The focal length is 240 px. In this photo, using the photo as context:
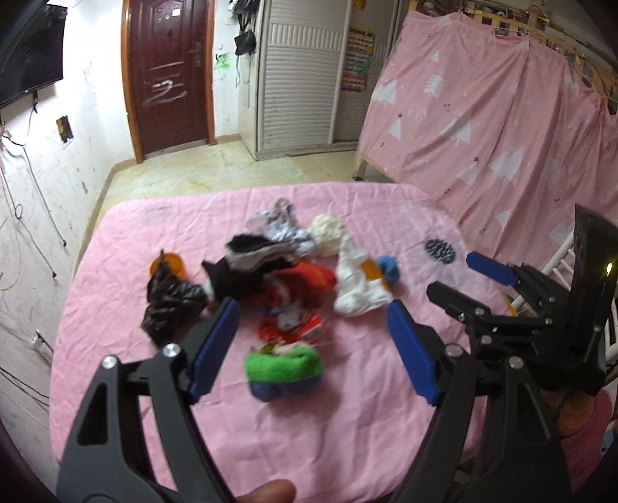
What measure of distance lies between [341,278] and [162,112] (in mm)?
2492

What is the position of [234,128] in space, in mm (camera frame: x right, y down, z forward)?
(-836, -1239, 2235)

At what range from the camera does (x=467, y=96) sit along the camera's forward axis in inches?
36.79

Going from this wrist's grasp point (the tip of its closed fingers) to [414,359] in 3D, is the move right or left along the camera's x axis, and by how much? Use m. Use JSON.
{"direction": "right", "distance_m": 0.039}

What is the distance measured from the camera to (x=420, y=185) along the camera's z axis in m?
1.354

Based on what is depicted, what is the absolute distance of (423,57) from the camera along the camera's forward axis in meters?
1.050

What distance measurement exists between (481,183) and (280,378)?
1356mm

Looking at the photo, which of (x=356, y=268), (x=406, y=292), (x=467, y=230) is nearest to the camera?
(x=356, y=268)

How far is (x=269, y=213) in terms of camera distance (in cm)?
27.1

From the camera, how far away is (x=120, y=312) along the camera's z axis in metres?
0.183

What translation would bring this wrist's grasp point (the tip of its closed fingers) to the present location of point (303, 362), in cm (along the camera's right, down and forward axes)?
(-0.6, 4.3, 1.2)

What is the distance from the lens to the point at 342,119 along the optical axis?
2127 mm

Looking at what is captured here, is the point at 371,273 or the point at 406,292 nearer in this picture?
the point at 371,273

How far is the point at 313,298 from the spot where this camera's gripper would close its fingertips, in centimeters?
8.2

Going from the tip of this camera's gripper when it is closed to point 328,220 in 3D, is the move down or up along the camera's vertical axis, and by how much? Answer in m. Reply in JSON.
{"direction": "up", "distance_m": 0.062}

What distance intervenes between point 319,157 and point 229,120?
3.427 feet

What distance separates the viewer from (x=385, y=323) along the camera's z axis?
21.9 cm

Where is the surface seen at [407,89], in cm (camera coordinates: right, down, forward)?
(62.2, -101.6, 122.9)

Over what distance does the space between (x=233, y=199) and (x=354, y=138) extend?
2.364 m

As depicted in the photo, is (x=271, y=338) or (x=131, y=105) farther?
(x=131, y=105)

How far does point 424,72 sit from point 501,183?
0.838 meters

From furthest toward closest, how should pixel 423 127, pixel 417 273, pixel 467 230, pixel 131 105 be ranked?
pixel 131 105
pixel 423 127
pixel 467 230
pixel 417 273

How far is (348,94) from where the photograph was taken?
1.945 meters

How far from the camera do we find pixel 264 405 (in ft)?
0.501

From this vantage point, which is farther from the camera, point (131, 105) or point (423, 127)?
point (131, 105)

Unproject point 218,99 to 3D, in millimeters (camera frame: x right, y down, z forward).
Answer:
(-935, -1436, 1916)

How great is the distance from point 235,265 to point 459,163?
54.33 inches
